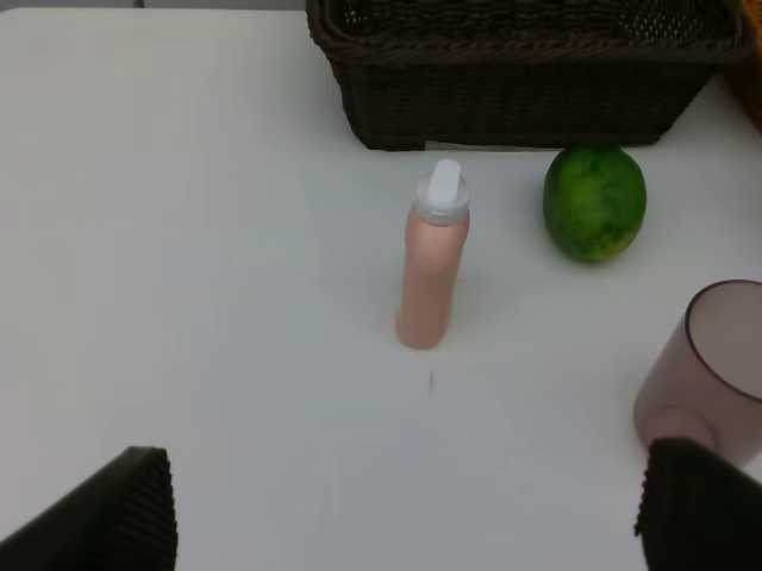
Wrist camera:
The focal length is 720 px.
Prompt: Reading the objects left to right like words in a sentence, does the pink bottle at (431, 263) come after or before the green fruit at (594, 202)?
Response: before

Prompt: Is the pink bottle at (431, 263)'s center x pixel coordinate less than the green fruit at (594, 202)'s?
Response: yes

